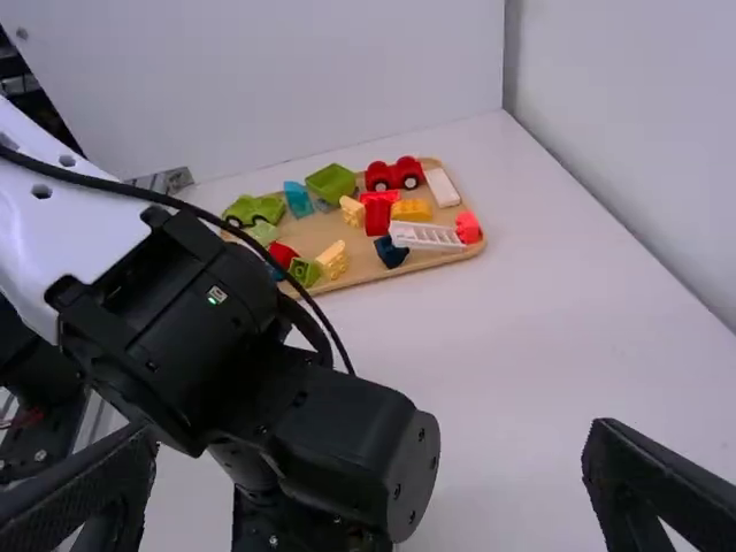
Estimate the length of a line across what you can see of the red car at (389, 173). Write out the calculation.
Physical size ≈ 9.3 cm
Edge pixels: (364, 174), (422, 172)
Size in pixels = √((422 − 364)² + (174 − 172)²) = 58 px
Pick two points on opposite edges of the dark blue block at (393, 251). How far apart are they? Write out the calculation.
Physical size ≈ 4.1 cm
Edge pixels: (383, 237), (401, 262)
Size in pixels = √((401 − 383)² + (262 − 237)²) = 31 px
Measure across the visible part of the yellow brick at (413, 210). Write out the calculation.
Physical size ≈ 5.9 cm
Edge pixels: (391, 210), (431, 210)
Size in pixels = 431 − 391 = 40 px
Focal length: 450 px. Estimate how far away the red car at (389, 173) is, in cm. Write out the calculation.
Distance = focal length × physical size ÷ size in pixels = 450 × 9.3 ÷ 58 = 72.2 cm
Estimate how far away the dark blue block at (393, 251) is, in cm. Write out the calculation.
Distance = focal length × physical size ÷ size in pixels = 450 × 4.1 ÷ 31 = 59.5 cm
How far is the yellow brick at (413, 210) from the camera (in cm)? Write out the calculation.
Distance = focal length × physical size ÷ size in pixels = 450 × 5.9 ÷ 40 = 66.4 cm
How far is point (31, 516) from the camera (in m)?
0.062
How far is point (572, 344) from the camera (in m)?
0.476
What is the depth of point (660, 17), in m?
0.486
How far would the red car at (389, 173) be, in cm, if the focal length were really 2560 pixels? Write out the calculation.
Distance = focal length × physical size ÷ size in pixels = 2560 × 9.3 ÷ 58 = 410.5 cm
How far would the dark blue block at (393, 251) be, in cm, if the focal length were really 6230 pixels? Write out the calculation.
Distance = focal length × physical size ÷ size in pixels = 6230 × 4.1 ÷ 31 = 824.0 cm
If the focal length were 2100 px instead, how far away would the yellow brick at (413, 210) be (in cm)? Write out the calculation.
Distance = focal length × physical size ÷ size in pixels = 2100 × 5.9 ÷ 40 = 309.8 cm
